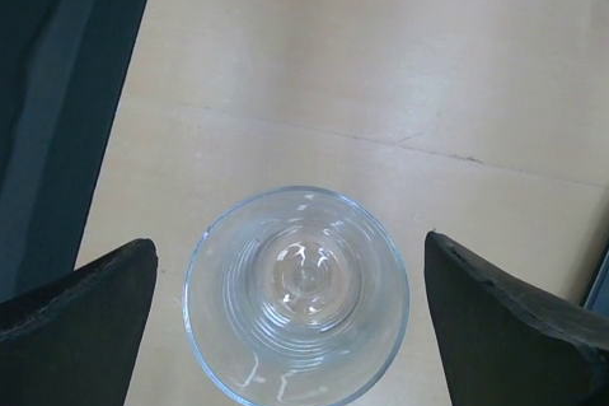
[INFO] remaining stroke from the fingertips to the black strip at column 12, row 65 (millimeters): 227
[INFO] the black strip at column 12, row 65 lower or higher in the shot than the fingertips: higher
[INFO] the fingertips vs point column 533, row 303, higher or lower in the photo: higher
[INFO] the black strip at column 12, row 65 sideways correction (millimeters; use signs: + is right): -214
